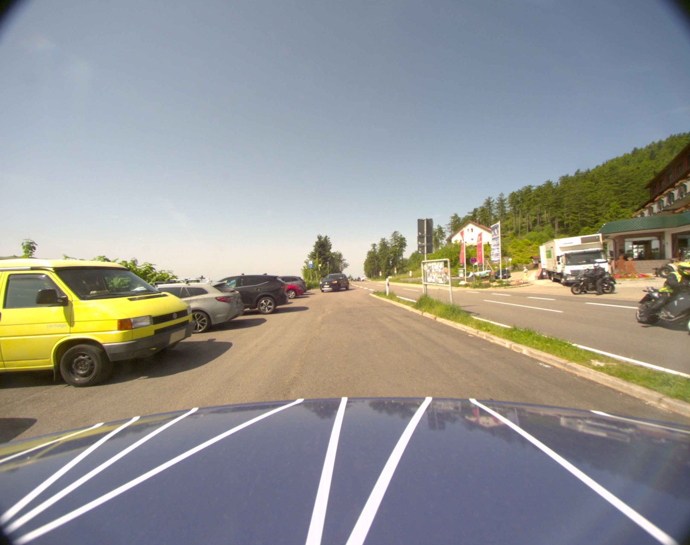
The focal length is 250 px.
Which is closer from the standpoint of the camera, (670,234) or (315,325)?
(315,325)

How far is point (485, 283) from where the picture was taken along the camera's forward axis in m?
22.3

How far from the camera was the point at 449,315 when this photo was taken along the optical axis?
7294 millimetres

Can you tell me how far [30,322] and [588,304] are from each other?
57.2 ft

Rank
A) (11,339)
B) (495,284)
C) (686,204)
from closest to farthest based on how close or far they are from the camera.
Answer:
1. (11,339)
2. (495,284)
3. (686,204)

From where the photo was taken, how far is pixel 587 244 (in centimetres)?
1814

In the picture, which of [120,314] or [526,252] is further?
[526,252]

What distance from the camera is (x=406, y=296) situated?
54.7ft

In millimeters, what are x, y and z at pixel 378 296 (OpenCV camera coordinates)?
(2094, 1499, 15592)

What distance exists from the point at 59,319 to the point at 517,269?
5842 centimetres

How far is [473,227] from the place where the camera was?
215 feet

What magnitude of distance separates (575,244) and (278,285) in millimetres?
21592

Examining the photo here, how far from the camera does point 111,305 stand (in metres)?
4.05

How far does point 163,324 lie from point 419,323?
658 centimetres

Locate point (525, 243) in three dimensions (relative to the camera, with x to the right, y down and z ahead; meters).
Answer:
(42.68, -6.81, 58.78)

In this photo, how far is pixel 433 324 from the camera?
7.67 metres

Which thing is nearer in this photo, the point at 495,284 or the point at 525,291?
the point at 525,291

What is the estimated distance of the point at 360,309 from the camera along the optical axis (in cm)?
1136

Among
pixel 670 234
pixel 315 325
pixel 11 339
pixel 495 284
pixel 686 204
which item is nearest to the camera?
pixel 11 339

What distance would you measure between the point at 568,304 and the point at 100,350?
16.0 metres

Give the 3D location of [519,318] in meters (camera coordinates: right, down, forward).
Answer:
(5.66, 1.49, 8.09)

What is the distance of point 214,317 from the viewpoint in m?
6.95

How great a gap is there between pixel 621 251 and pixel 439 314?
34469 mm
